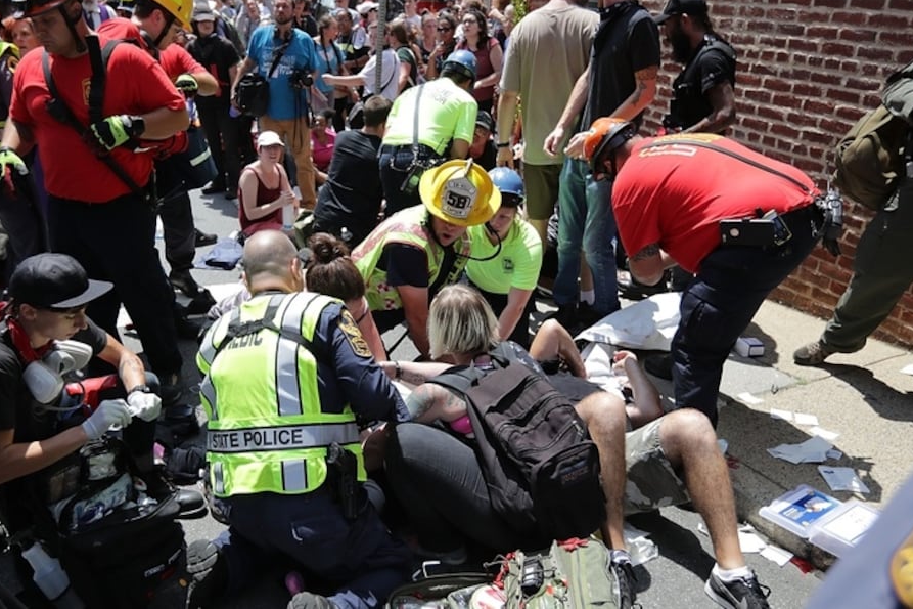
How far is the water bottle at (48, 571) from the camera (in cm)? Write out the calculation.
Edge pixels: (30, 545), (61, 594)
Actual size ≈ 19.6 cm
Apparent size = sqrt((61 - 30)^2 + (594 - 545)^2) = 58 px
Focal length ≈ 760 px
Depth = focal length * actual size / apparent size = 760 * 19.6 / 58 = 256.8 cm
